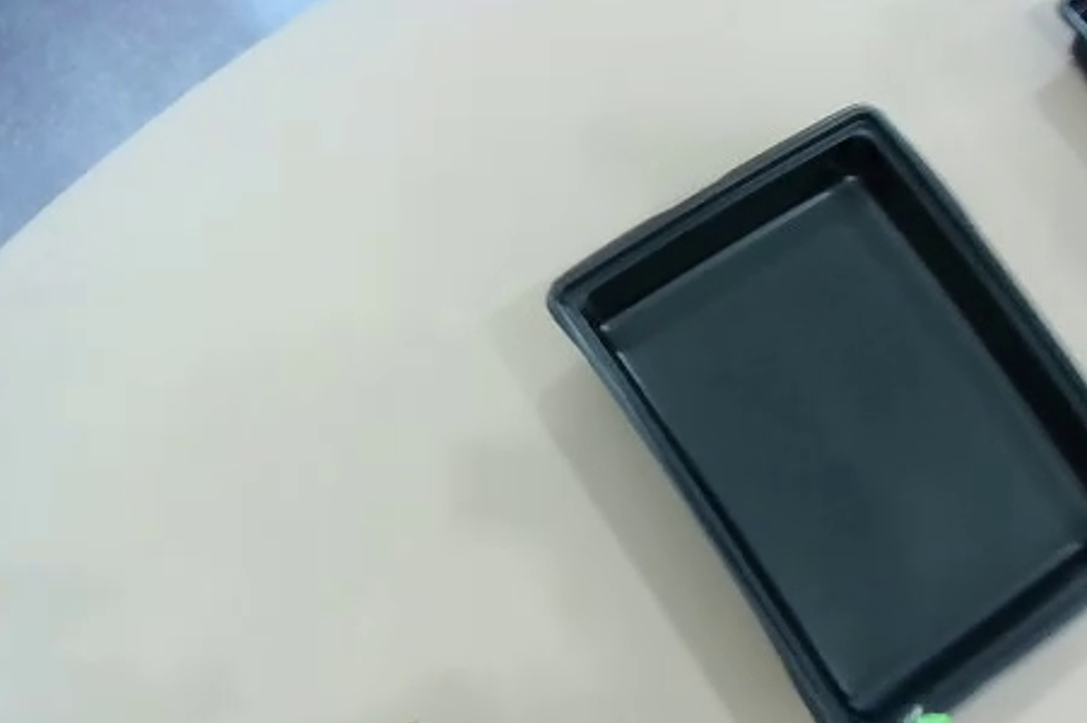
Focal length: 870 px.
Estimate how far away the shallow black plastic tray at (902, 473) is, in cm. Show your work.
Real span ≈ 18.6 cm
Opposite edges: (710, 191), (1019, 654)
Apparent span = √((1019 − 710)² + (654 − 191)²) = 557 px
Depth = focal length × real span ÷ apparent span = 870 × 18.6 ÷ 557 = 29.1 cm
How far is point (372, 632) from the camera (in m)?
0.30
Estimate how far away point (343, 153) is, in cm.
33.0
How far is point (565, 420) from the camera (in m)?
0.31
